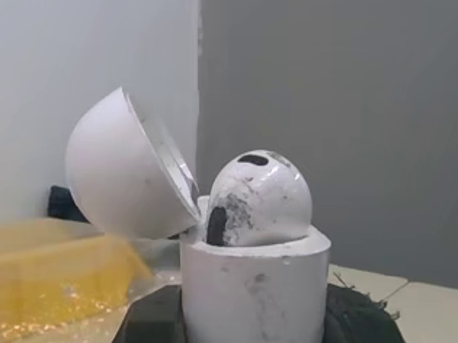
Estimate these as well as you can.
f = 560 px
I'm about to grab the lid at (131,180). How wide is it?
Close to 0.016 metres.
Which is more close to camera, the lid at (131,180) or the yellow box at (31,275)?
The nearer one is the lid.
